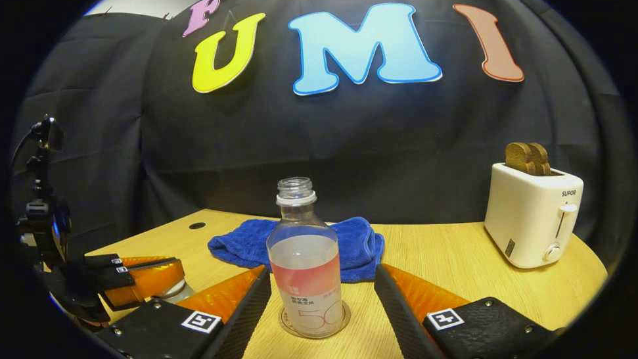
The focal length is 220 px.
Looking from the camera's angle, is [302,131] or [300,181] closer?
[300,181]

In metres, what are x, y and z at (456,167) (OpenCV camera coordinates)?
(0.304, -0.031, 0.394)

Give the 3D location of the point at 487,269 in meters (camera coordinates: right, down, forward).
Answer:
(0.261, 0.157, 0.217)

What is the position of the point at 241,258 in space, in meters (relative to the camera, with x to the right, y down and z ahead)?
(-0.142, 0.163, 0.342)

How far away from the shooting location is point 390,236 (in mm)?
420

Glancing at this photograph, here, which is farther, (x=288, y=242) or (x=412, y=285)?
(x=288, y=242)

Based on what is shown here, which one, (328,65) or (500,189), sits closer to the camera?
(500,189)

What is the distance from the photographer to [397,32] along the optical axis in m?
0.356

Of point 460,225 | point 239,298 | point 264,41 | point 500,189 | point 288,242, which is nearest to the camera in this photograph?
point 239,298

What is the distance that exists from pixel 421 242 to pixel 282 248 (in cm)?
33.1

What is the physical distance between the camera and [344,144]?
474 mm

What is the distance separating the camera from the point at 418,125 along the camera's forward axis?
15.89 inches

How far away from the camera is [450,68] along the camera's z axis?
338 millimetres

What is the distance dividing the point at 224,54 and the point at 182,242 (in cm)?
67.3

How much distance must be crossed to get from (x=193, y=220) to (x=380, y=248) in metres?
0.620

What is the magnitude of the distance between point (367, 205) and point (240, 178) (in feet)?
1.252

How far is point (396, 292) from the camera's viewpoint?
101 millimetres

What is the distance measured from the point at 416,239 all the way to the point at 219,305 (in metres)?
0.396

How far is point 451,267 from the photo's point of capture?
0.258 meters

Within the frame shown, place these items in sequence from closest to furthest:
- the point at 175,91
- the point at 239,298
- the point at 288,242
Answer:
the point at 239,298, the point at 288,242, the point at 175,91

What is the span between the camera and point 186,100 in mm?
627

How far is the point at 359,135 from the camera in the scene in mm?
455

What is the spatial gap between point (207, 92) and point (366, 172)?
0.579 metres
